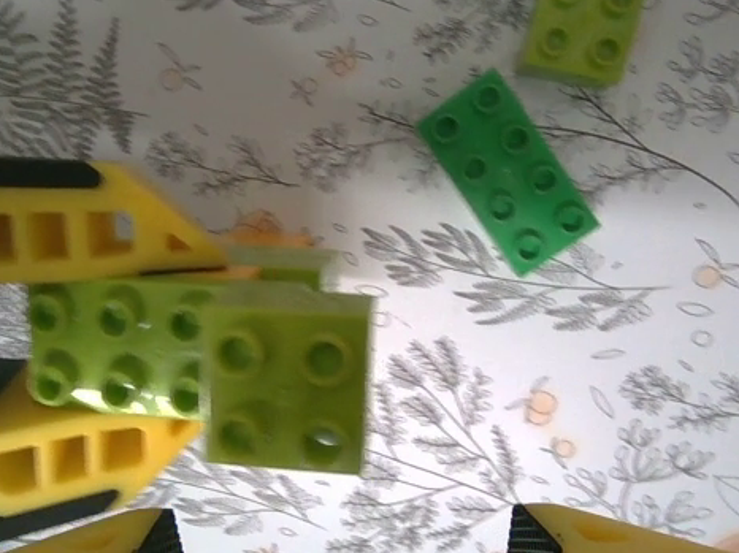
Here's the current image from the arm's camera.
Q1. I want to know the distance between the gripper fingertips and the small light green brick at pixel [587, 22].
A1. About 6.9 inches.

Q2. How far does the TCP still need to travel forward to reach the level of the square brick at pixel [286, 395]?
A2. About 1.1 inches.

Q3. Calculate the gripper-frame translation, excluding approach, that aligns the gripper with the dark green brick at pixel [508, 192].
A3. Right by 2.2 inches / up by 0.7 inches.

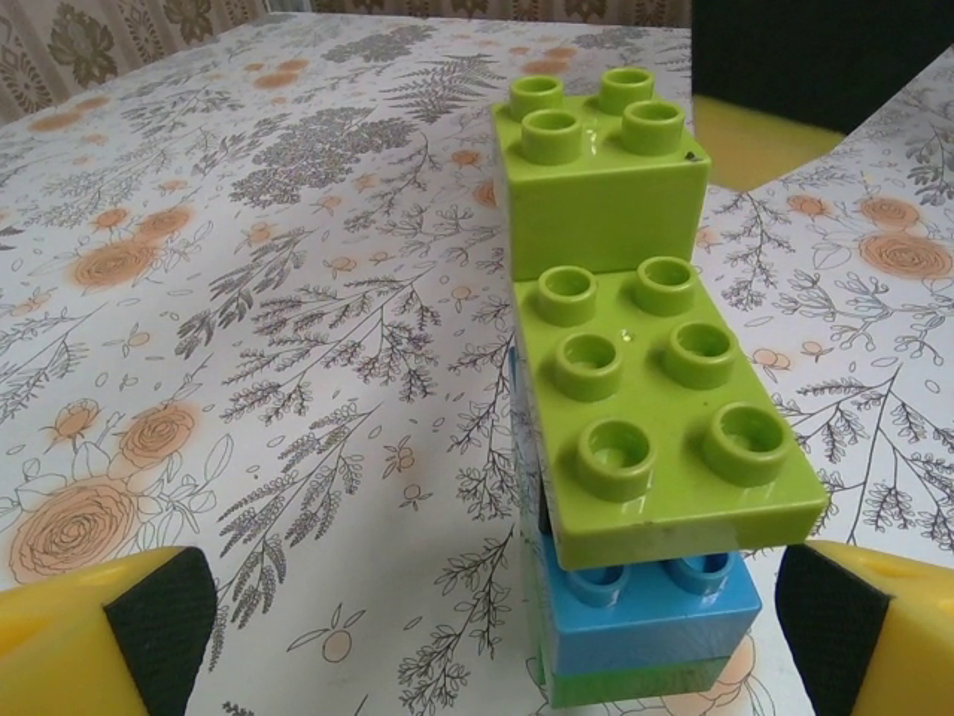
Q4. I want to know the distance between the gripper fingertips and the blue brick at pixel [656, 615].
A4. About 1.0 inches.

